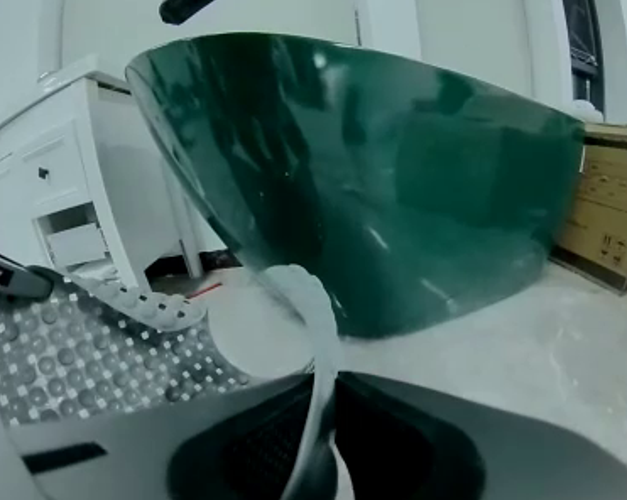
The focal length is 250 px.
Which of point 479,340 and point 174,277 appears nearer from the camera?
point 479,340

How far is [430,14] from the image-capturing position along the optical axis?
35.12 inches

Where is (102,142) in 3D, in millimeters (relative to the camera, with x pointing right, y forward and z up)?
(-545, 529, 270)

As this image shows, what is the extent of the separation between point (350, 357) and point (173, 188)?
0.87 m

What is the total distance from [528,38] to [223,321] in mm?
2048

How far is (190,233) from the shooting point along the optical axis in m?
0.99

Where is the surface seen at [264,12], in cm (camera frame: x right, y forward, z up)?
(-23.8, 89.5, 106.4)

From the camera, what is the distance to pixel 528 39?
0.92 meters

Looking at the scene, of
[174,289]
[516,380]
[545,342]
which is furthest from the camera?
[174,289]

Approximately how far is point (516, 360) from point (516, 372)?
31mm

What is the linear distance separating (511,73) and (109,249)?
1956 millimetres

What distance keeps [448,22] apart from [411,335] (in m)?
1.44

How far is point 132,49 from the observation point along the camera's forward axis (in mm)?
899

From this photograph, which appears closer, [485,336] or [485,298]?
[485,336]

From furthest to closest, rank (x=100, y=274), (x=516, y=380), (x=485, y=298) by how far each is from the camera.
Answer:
(x=100, y=274) > (x=485, y=298) > (x=516, y=380)

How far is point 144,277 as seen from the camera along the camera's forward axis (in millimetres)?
685

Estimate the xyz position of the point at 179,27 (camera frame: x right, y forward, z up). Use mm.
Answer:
(-632, 886, 1015)

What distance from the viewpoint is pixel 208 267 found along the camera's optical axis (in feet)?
3.50

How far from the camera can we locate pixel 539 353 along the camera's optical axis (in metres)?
0.35

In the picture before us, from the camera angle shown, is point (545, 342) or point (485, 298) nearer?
point (545, 342)

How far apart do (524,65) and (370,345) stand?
67.79 inches

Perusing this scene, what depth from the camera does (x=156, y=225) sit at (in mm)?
788

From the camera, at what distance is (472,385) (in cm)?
32.9
